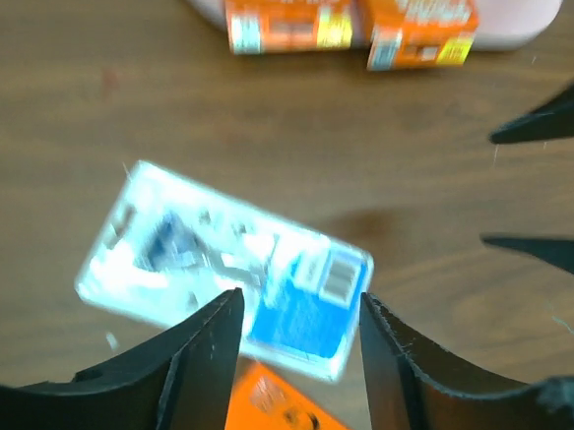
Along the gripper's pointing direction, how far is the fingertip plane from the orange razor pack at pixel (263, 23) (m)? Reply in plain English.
To be level with the orange razor pack at pixel (263, 23), the gripper must still advance 0.231 metres.
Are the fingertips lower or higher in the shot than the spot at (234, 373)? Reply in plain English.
In the shot, the fingertips appear higher than the spot at (234, 373).
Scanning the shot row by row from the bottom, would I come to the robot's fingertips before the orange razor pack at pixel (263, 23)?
Yes.
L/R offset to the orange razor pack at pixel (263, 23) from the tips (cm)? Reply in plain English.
The horizontal offset in the image from the tool tip to the orange razor pack at pixel (263, 23) is 3.4 centimetres left.
